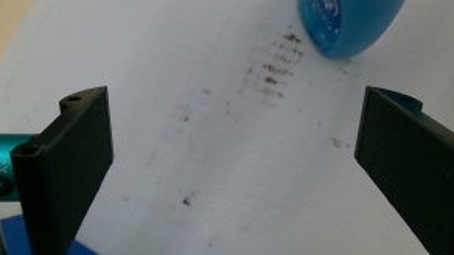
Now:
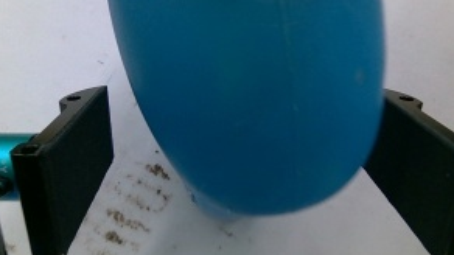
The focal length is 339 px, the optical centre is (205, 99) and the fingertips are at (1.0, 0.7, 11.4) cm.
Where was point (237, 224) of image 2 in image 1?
[351, 65]
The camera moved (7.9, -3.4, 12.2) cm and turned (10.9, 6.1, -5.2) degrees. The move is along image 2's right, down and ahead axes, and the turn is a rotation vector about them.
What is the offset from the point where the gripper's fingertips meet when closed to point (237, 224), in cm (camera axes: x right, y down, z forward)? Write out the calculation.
Same point in image 1: (351, 65)
Lens distortion: small
Without the rotation = (351, 65) rotated by (-10.9, -6.1, 5.2) degrees = (310, 141)
Shift in y = 141 - 224 = -83 px
Pixels from centre = 141 - 99 = 42 px
Depth = (focal length * move down - pixels from centre * move ahead) / shift = (339 * (-3.4) - 42 * 12.2) / (-83) = (-1152.6 - 512.4) / (-83) = -1665 / (-83) = 20.1 cm
Right of the camera = (x - centre x) * depth / focal length = (237 - 205) * 20.1 / 339 = 1.9 cm
Down from the camera = (y - centre y) * depth / focal length = (224 - 99) * 20.1 / 339 = 7.4 cm
From the fingertips = (right, down, depth) - fingertips = (1.9, 7.4, 20.1) - (1.0, 0.7, 11.4) = (0.9, 6.7, 8.7) cm
Between the fingers? no
